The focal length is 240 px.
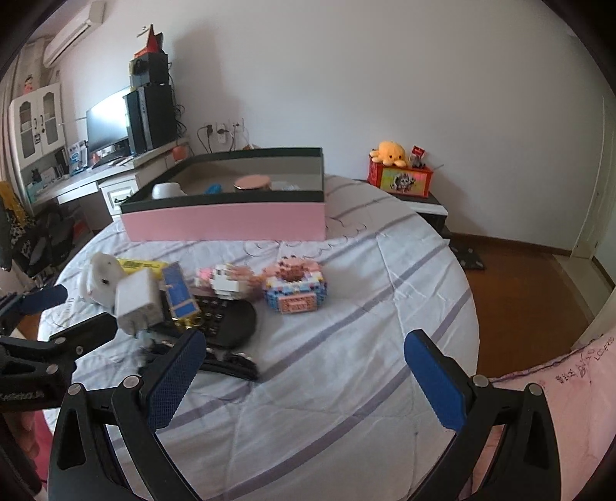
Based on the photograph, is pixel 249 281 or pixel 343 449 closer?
pixel 343 449

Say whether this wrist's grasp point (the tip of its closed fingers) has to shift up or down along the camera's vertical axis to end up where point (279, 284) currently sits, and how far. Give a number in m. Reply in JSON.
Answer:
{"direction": "up", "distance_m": 0.021}

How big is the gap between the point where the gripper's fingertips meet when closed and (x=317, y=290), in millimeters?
51

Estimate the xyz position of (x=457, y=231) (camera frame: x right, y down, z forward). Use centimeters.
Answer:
(112.7, -23.6, 146.9)

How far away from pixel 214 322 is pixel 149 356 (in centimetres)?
5.9

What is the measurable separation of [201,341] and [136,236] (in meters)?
0.27

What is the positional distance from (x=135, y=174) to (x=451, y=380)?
1183 millimetres

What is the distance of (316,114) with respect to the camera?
1103 millimetres

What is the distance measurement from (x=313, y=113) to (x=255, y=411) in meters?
1.33

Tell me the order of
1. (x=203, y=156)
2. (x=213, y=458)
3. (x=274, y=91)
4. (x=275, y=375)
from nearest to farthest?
(x=213, y=458)
(x=275, y=375)
(x=203, y=156)
(x=274, y=91)

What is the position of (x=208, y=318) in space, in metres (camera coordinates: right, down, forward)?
(-0.072, 0.041, 0.166)

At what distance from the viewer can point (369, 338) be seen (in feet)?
0.52

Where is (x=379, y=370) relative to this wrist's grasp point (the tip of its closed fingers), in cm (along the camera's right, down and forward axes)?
(4.8, 3.3, 1.0)

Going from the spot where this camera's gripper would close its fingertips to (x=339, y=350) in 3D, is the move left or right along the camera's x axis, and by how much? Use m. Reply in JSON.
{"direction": "right", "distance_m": 0.023}

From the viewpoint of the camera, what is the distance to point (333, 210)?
31.5cm

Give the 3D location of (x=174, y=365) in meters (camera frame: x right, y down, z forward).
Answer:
(-0.049, 0.038, 0.075)

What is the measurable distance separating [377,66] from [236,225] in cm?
128.3

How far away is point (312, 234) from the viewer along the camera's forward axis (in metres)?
0.26

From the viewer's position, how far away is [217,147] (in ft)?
4.02

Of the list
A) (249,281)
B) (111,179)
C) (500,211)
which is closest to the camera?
(249,281)

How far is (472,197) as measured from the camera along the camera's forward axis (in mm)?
1294

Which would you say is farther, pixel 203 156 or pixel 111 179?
pixel 111 179

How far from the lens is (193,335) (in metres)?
0.10

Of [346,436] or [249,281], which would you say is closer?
[346,436]

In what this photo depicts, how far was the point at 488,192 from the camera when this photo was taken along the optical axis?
1.25 m

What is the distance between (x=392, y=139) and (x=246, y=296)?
133.4 cm

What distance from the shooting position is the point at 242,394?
0.13m
